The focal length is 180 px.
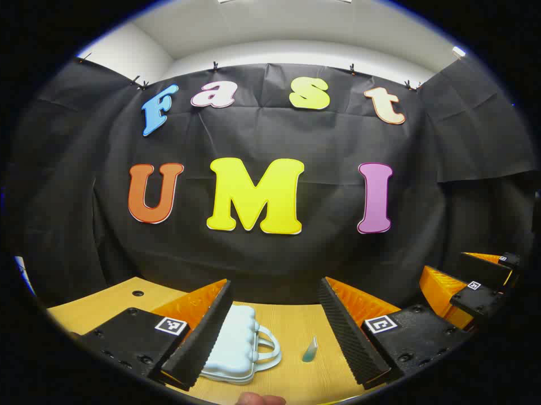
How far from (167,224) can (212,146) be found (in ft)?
1.09

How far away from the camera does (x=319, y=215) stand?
1.737 ft

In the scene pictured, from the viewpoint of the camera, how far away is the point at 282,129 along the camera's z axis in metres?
0.52

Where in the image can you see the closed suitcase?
[235,346]

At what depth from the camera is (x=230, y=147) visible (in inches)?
20.56

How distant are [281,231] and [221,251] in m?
0.21

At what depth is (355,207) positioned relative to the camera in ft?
1.74

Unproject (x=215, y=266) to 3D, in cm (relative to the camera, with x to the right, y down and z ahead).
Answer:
(-18.4, 23.9, 53.8)

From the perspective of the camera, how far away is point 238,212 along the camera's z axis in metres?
0.53

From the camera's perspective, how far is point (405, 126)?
52.7 cm

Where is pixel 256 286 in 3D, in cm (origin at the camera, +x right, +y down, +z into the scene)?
(-5.0, 31.9, 53.5)

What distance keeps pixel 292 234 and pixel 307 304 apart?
0.31m

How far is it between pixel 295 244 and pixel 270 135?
39.9cm

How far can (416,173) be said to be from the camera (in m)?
0.52

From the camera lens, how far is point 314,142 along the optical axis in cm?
52.3
